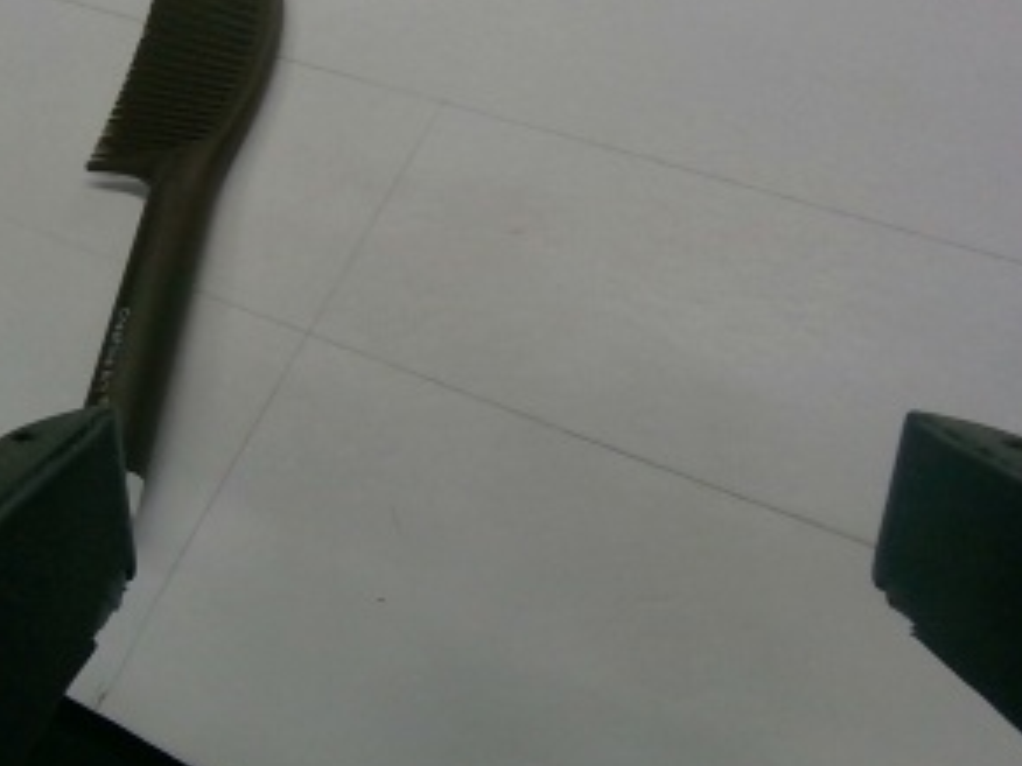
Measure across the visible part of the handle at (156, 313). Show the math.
Real size: about 1.6 cm
Edges: (118, 303), (179, 319)
Apparent size = sqrt((179 - 118)^2 + (319 - 303)^2) = 63 px
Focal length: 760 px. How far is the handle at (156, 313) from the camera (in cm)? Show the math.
Distance = focal length * real size / apparent size = 760 * 1.6 / 63 = 19.3 cm
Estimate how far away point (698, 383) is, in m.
0.20
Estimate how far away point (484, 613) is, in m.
0.18
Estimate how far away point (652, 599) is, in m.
0.18
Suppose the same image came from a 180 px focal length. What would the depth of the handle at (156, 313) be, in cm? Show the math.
Distance = focal length * real size / apparent size = 180 * 1.6 / 63 = 4.6 cm
